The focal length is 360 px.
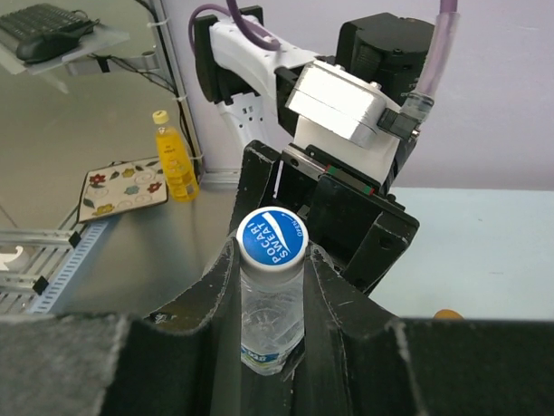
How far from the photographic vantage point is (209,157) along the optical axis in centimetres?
92.0

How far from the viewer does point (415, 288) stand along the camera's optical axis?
2.062ft

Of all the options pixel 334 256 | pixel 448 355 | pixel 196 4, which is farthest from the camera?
pixel 196 4

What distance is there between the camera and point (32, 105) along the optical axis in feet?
3.201

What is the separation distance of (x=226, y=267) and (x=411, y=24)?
0.209 meters

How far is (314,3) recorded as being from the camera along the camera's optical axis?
2.152ft

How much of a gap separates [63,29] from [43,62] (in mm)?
113

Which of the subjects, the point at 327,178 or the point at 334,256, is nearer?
the point at 327,178

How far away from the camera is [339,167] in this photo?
20.9 centimetres

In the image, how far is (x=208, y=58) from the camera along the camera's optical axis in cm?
47.2

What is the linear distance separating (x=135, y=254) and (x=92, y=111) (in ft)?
1.421

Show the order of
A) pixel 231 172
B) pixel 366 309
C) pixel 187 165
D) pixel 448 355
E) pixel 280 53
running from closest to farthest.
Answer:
1. pixel 448 355
2. pixel 366 309
3. pixel 280 53
4. pixel 187 165
5. pixel 231 172

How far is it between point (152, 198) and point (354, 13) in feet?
1.957

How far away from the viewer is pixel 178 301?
0.085 meters

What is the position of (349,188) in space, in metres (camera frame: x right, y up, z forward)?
(0.041, 0.011, 0.200)

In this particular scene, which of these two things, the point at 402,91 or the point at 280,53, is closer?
the point at 402,91

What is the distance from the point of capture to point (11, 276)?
2.319ft

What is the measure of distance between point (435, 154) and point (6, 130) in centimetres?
120.9

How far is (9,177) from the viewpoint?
40.89 inches

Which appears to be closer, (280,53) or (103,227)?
(280,53)

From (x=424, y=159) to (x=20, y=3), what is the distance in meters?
0.948

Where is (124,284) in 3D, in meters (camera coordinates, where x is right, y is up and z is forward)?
(-0.299, -0.149, 0.692)

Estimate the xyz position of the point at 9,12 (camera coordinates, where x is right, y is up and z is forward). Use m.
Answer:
(-0.568, 0.415, 0.749)
